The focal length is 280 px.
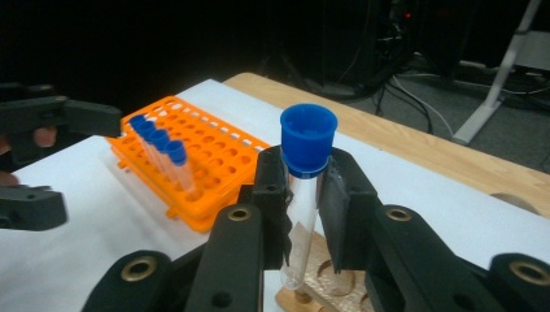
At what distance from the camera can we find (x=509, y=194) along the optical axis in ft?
1.075

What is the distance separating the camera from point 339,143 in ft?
1.311

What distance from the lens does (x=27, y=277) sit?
288 millimetres

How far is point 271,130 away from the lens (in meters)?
0.441

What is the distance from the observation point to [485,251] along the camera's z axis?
25.8cm

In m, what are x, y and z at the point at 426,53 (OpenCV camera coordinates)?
(0.941, -0.629, 1.738)

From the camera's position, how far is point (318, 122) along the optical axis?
0.240 feet

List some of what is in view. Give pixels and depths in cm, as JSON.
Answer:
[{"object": "blue cap", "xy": [305, 170], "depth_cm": 7.8}]

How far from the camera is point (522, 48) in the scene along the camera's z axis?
125.0 centimetres

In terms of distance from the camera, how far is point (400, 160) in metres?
0.360

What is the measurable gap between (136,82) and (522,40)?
5.280 feet

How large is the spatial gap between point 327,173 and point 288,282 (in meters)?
0.078

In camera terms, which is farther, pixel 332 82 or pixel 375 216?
pixel 332 82

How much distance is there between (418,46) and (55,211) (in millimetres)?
2174

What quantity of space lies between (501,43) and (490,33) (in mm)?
88

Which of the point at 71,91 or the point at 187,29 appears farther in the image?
the point at 187,29

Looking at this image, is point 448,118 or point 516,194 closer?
point 516,194

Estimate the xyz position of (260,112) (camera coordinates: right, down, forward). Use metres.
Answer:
(-0.024, -0.074, 0.484)
